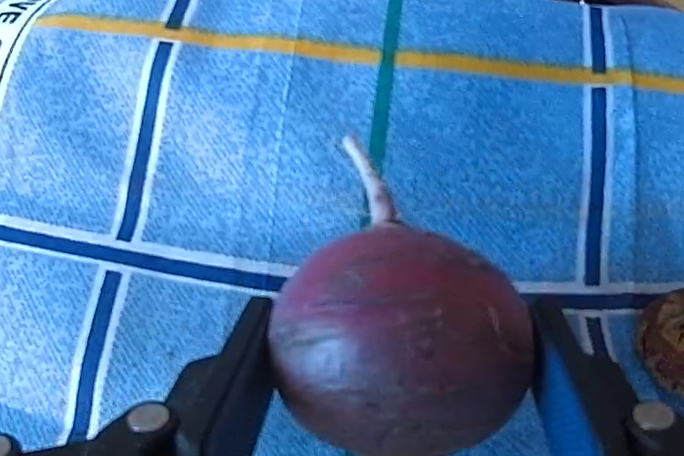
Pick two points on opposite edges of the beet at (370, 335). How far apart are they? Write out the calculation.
Real size ≈ 4.5 cm
Opposite edges: (293, 415), (460, 245)
Apparent size = √((460 - 293)² + (415 - 245)²) = 238 px
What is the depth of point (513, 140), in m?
0.190
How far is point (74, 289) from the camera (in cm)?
14.9
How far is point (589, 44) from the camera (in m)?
0.200
